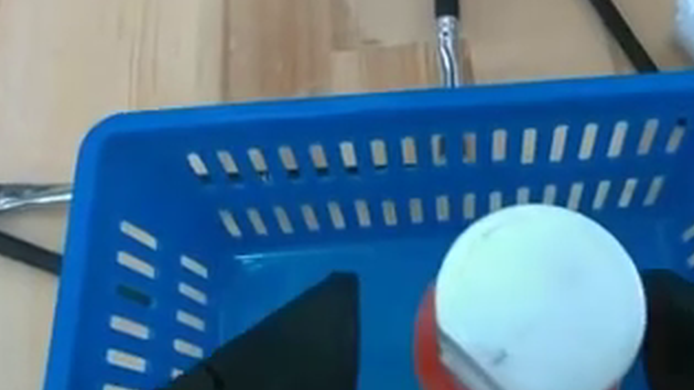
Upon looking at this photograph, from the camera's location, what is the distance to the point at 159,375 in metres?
0.169

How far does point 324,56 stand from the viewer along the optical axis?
231 millimetres

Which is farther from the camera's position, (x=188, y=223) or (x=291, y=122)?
(x=188, y=223)

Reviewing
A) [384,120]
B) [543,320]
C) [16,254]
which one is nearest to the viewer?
[543,320]

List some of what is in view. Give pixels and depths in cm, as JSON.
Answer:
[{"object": "blue rack", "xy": [395, 183], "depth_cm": 17.8}, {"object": "white-capped red bottle", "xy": [523, 322], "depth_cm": 8.7}]

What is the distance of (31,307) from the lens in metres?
0.210

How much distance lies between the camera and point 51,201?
0.222m

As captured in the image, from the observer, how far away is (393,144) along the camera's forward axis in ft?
0.533

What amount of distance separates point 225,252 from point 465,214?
6.5cm

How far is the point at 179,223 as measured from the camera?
178 mm

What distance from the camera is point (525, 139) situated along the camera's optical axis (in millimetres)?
168

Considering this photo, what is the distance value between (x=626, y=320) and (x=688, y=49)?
0.145 m

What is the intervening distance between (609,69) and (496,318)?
0.500ft

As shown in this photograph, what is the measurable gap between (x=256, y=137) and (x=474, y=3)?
107 millimetres

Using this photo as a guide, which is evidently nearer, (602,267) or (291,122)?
(602,267)

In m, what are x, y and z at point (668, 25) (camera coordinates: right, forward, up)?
(0.104, 0.218, 0.055)

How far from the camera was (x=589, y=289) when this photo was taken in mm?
87

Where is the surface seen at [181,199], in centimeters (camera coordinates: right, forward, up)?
(-3.8, 17.5, -0.1)
